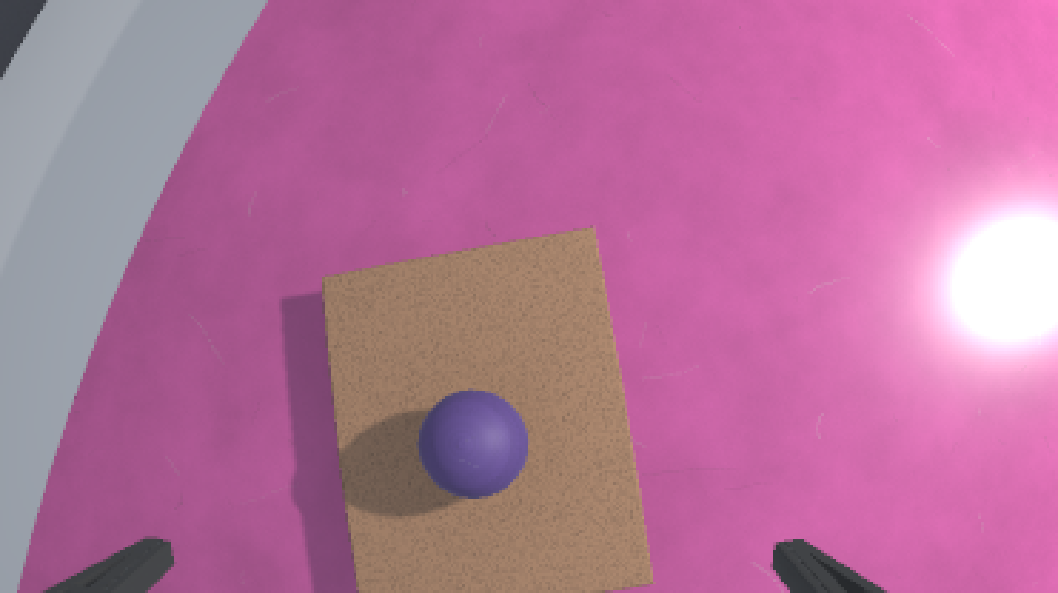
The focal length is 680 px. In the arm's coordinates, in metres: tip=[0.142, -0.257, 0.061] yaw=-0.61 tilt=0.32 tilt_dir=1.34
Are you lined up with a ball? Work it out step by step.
Ball: at (471, 443)
Spot straight below the gripper: (547, 496)
Gap right in the picture ~ -0.022 m
Gap up in the picture ~ 0.021 m
Picture right, in the arm's axes = (cos(yaw), sin(yaw)) = (cos(-0.61), sin(-0.61)) = (0.820, -0.573)
Picture up, in the arm's axes = (-sin(yaw), cos(yaw)) = (0.573, 0.820)
Move = gap right * picture right + gap up * picture up = -0.022 * (0.820, -0.573) + 0.021 * (0.573, 0.820) = (-0.006, 0.030) m
Goal = tip + move = (0.142, -0.257) + (-0.006, 0.030) = (0.136, -0.227) m
Distance to move = sqrt((-0.006)**2 + 0.030**2) = 0.031 m
Lined up (within 0.02 m)? 0.031 >= 0.02, so no
